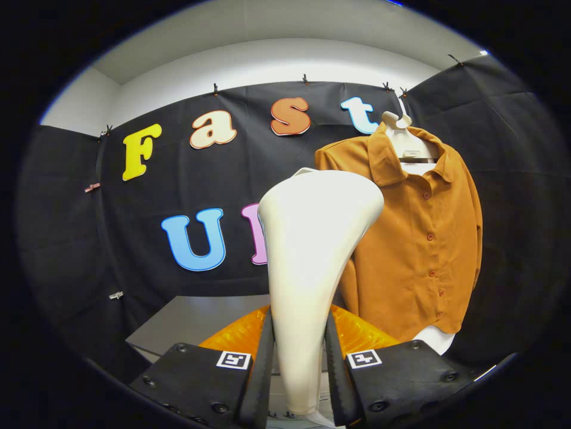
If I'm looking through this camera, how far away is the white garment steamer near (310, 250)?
Somewhere near 116 mm.

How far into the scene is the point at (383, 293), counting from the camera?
I'd say 327 mm.

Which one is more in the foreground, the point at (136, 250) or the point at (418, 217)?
The point at (418, 217), it seems.

